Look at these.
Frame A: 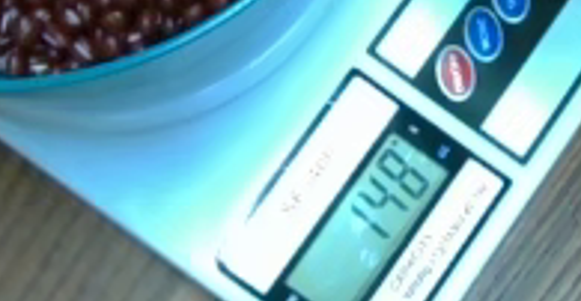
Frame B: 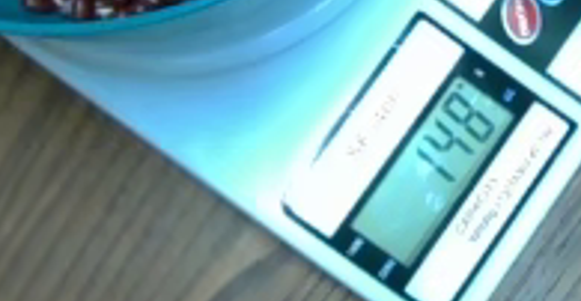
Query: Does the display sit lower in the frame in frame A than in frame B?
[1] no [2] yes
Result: 2
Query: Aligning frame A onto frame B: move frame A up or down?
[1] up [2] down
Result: 1
